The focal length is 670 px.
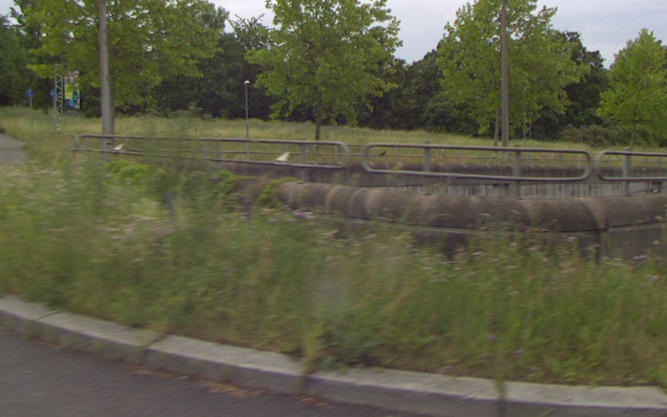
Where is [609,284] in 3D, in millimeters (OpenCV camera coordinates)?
(1935, 502, 4956)

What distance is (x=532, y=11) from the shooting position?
142ft

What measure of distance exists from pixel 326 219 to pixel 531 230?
1740 mm

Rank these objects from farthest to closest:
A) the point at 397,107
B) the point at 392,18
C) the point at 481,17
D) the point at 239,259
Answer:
the point at 397,107
the point at 481,17
the point at 392,18
the point at 239,259

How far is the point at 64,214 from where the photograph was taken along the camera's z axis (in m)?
5.72

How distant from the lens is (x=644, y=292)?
4610 mm

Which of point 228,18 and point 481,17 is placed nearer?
point 481,17

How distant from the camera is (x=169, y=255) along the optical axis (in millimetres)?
5301

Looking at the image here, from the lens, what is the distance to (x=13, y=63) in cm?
5639

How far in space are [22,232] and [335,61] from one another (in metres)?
30.0

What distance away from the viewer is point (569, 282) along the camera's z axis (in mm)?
4544

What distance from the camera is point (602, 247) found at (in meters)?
6.19

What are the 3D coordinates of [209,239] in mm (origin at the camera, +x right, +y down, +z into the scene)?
(-978, 236, 5218)

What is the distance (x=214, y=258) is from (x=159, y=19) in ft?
87.2

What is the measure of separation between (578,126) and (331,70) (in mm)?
44730

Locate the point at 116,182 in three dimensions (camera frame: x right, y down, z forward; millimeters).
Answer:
(-2469, -285, 7373)

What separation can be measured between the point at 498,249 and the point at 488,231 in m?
0.16

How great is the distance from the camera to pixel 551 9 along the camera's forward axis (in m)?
43.1

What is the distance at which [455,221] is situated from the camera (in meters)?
5.72

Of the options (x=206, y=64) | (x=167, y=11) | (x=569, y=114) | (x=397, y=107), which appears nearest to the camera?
(x=167, y=11)

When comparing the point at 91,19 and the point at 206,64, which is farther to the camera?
the point at 206,64

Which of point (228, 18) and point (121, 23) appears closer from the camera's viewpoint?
point (121, 23)

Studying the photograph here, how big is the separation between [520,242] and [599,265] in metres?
0.65
